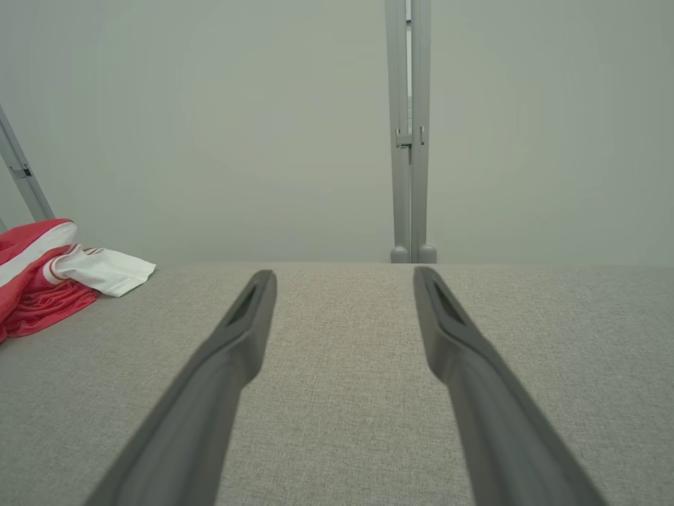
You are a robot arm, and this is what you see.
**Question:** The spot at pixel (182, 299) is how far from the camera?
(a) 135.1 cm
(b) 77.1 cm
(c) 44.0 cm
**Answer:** c

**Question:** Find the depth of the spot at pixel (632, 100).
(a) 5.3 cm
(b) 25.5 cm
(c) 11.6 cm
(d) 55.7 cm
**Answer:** d

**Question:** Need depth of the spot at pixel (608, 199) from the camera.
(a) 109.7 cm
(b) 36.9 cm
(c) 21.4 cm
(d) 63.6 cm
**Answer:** d

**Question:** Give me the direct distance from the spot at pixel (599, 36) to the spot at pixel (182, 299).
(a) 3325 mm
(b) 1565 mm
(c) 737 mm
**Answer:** c

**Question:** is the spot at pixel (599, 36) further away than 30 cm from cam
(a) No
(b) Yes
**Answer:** b

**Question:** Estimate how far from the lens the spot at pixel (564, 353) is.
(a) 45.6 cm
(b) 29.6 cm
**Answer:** b

